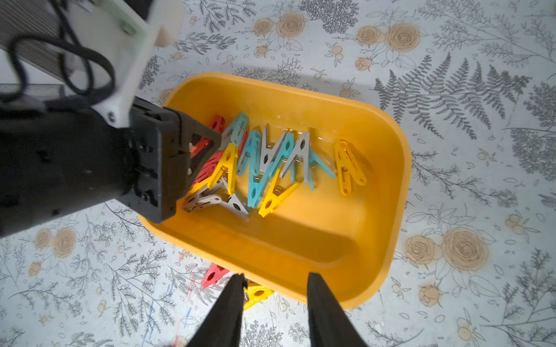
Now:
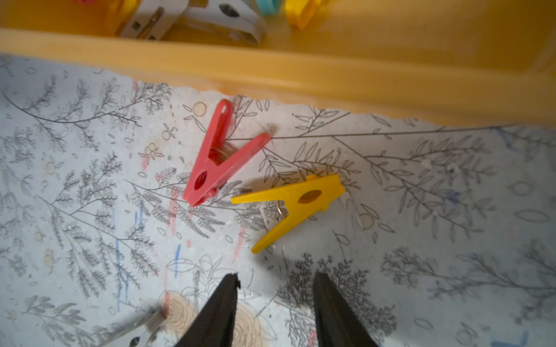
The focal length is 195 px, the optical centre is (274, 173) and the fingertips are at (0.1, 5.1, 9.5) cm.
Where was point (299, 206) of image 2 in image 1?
[255, 296]
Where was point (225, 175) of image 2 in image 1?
[223, 275]
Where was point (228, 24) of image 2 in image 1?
[236, 212]
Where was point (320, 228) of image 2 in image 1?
[263, 308]
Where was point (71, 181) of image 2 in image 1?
[132, 259]
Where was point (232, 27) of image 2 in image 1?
[237, 213]
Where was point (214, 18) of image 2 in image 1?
[231, 208]
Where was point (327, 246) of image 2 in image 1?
[266, 318]
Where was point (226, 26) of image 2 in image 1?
[235, 212]
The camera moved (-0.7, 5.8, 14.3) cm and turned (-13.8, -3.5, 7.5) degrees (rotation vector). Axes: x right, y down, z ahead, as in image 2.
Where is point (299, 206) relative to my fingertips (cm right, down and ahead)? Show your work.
In image 1: (255, 296)
Lens distortion: small, but non-square pixels can throw off triangulation
Depth ~ 9.5 cm
Right of the camera = (x - centre x) * depth / focal length = (299 - 274) * 9.5 / 195 = 1.2 cm
Down from the camera = (y - centre y) * depth / focal length = (206 - 173) * 9.5 / 195 = 1.6 cm
From the fingertips = (right, down, depth) - fingertips = (1.2, 1.6, 9.5) - (0.1, 5.1, 9.5) = (1.1, -3.5, 0.0) cm
Between the fingers? no
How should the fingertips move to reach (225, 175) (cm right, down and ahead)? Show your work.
In image 1: (223, 275)
Lens distortion: small, but non-square pixels can throw off triangulation
Depth ~ 10.3 cm
Right of the camera = (x - centre x) * depth / focal length = (225 - 274) * 10.3 / 195 = -2.6 cm
Down from the camera = (y - centre y) * depth / focal length = (175 - 173) * 10.3 / 195 = 0.1 cm
From the fingertips = (right, down, depth) - fingertips = (-2.6, 0.1, 10.3) - (0.1, 5.1, 9.5) = (-2.7, -5.0, 0.8) cm
Between the fingers? no
